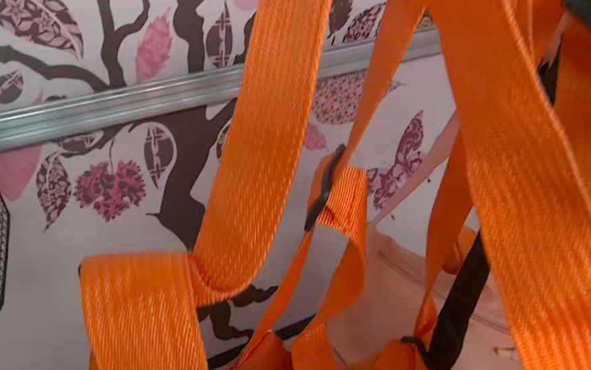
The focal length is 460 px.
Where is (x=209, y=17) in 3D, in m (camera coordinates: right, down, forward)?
(-0.100, -0.180, 0.534)

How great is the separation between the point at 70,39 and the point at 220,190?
1.351 feet

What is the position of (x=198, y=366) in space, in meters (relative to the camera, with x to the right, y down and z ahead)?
(-0.030, 0.053, 0.138)

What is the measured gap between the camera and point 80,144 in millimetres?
521

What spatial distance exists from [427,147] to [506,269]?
69.7 centimetres

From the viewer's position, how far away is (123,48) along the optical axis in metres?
0.501

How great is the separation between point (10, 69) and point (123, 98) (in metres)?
0.111

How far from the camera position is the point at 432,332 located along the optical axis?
12.83 inches

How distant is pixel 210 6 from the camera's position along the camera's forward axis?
52.9 centimetres

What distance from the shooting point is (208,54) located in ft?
1.812

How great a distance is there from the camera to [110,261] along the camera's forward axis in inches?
5.65

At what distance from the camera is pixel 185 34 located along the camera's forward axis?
529 millimetres

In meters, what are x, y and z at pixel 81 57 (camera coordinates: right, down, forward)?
(-0.229, -0.126, 0.483)

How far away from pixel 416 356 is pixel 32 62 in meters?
0.447

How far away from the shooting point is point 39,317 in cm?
57.9

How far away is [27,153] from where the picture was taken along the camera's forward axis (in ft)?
1.633
